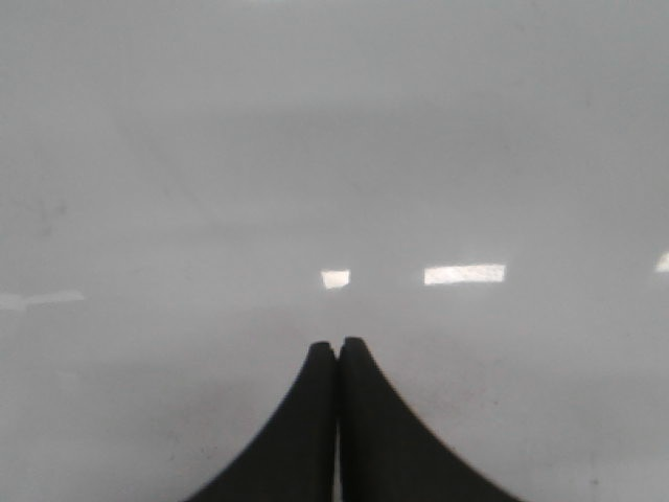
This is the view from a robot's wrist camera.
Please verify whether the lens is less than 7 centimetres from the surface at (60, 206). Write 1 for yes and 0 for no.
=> 0
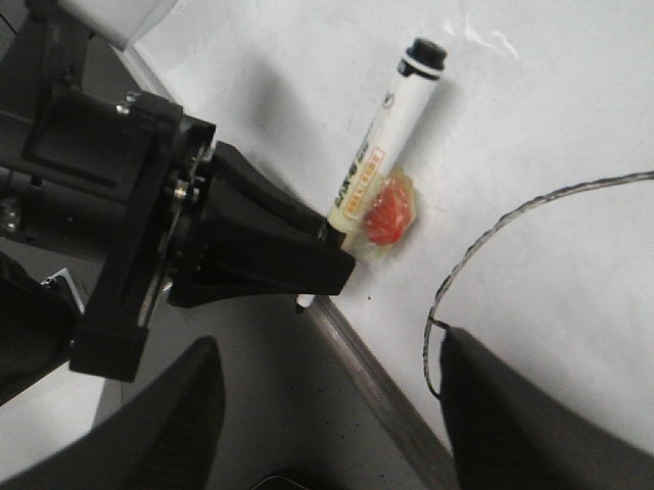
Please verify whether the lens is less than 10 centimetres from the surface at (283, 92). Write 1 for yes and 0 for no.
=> 0
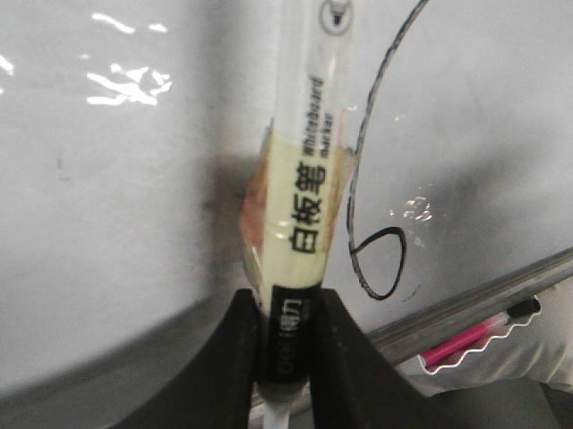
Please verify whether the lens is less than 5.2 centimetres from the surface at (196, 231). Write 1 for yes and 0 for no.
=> 0
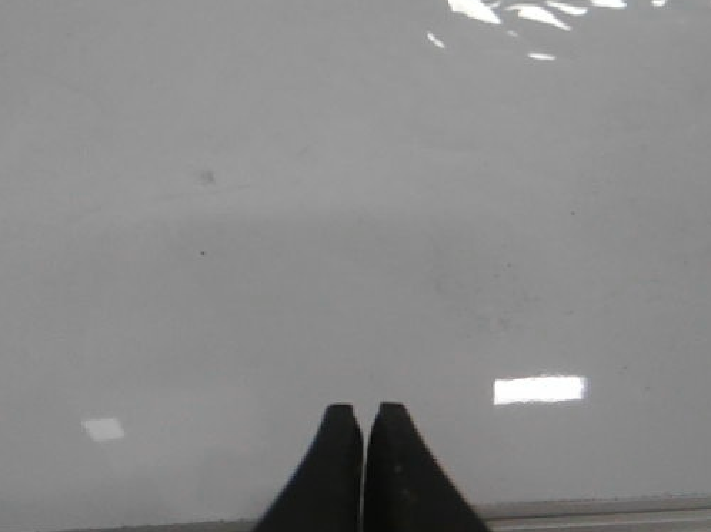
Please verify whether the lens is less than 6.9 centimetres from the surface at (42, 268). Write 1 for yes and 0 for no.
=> 0
